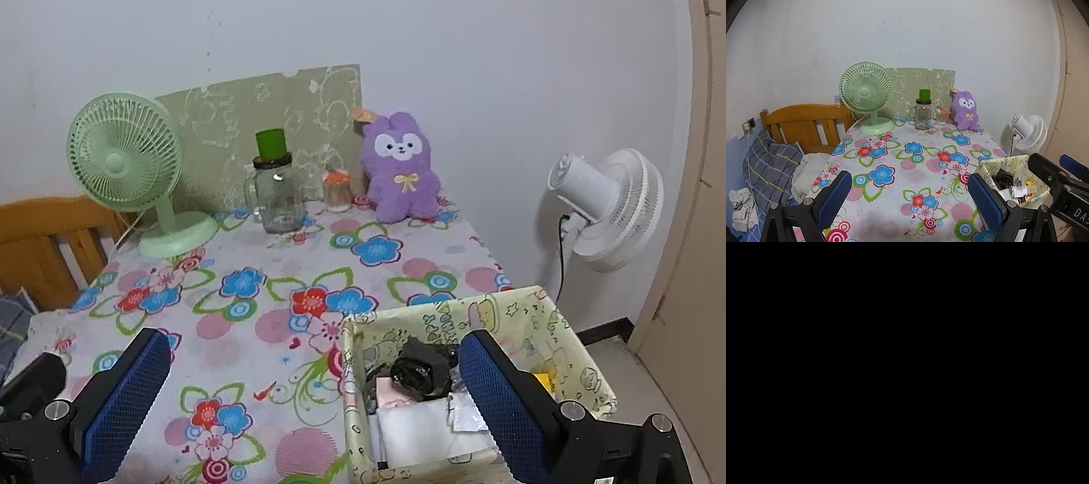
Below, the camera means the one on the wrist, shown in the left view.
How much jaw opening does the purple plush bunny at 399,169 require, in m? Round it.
Around 0.12 m across.
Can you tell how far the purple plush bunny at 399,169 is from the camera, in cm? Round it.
Around 64 cm.
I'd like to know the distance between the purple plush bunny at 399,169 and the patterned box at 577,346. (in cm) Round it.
About 46 cm.
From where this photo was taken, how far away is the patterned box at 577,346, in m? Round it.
Close to 0.22 m.
